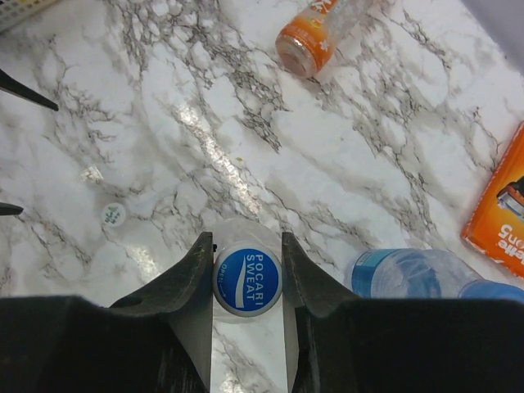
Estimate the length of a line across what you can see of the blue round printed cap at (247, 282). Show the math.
Physical size ≈ 2.8 cm
Edge pixels: (247, 241), (247, 316)
Apparent size = 316 − 241 = 75 px
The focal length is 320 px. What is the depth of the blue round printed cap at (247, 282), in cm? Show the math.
Depth = focal length × physical size / apparent size = 320 × 2.8 / 75 = 11.9 cm
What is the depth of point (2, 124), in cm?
40.5
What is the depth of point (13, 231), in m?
0.384
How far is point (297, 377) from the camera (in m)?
0.069
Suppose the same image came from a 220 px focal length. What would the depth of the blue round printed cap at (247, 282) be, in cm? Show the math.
Depth = focal length × physical size / apparent size = 220 × 2.8 / 75 = 8.2 cm
